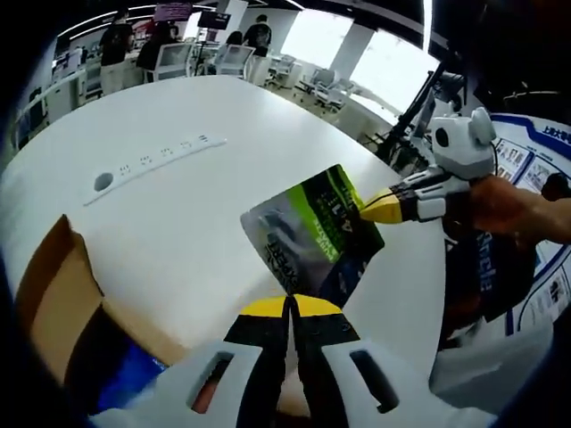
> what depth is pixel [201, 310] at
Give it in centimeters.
15.5 cm
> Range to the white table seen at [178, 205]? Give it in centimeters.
22.0 cm
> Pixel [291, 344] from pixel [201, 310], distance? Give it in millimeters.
99 mm
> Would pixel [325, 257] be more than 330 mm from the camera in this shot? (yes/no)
no
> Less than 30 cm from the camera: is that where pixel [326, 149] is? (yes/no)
no
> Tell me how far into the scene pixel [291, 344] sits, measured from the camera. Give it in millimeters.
161 mm
